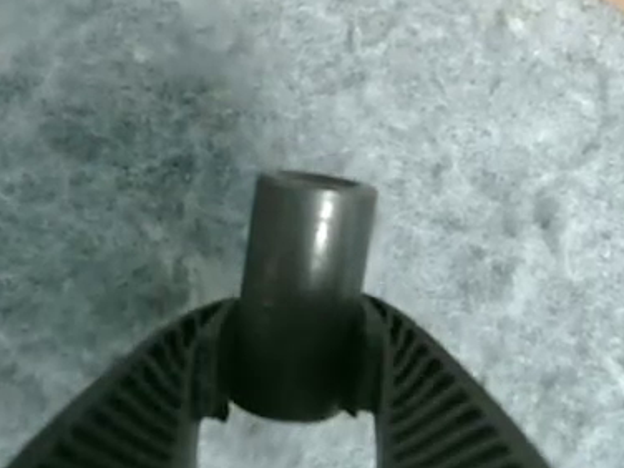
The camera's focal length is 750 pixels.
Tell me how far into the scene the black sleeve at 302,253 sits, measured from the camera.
The black sleeve at 302,253 lies at roughly 4.3 in from the camera.
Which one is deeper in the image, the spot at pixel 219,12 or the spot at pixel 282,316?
Of the spot at pixel 282,316 and the spot at pixel 219,12, the more distant from the viewpoint is the spot at pixel 219,12.
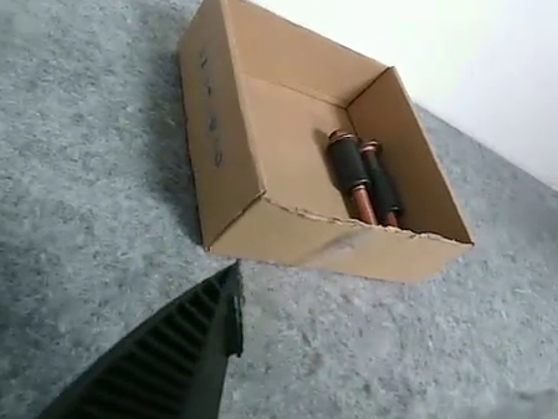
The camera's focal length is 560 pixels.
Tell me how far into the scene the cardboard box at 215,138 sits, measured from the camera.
The cardboard box at 215,138 lies at roughly 10.9 in from the camera.
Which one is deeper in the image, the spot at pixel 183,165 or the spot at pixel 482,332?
Of the spot at pixel 482,332 and the spot at pixel 183,165, the more distant from the viewpoint is the spot at pixel 482,332.
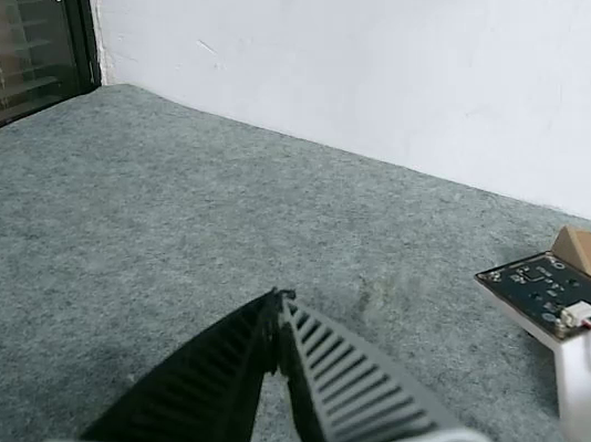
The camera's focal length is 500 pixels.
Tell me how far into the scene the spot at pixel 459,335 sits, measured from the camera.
The spot at pixel 459,335 lies at roughly 12.9 in from the camera.
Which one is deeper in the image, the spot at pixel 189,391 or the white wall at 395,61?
Of the white wall at 395,61 and the spot at pixel 189,391, the more distant from the viewpoint is the white wall at 395,61.
